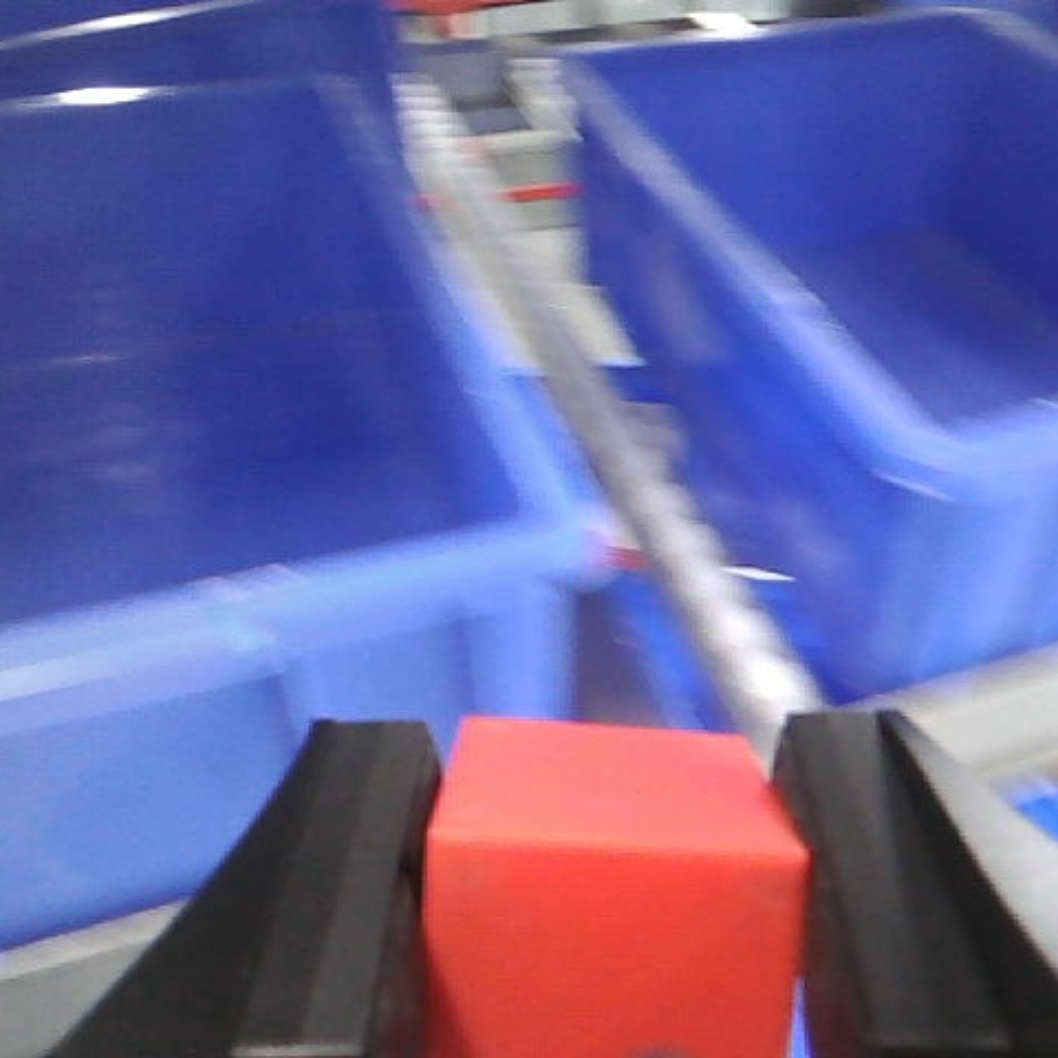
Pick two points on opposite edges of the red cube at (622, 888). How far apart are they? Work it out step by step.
Physical size: about 3.3 cm
Edges: (426, 888), (805, 888)
Size in pixels = 805 - 426 = 379 px
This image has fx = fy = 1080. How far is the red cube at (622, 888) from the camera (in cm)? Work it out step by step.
Distance = focal length * physical size / size in pixels = 1080 * 3.3 / 379 = 9.4 cm
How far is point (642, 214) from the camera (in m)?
0.68
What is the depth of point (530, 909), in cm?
9.7
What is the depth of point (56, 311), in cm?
74.7
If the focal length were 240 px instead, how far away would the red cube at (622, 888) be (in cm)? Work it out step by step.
Distance = focal length * physical size / size in pixels = 240 * 3.3 / 379 = 2.1 cm
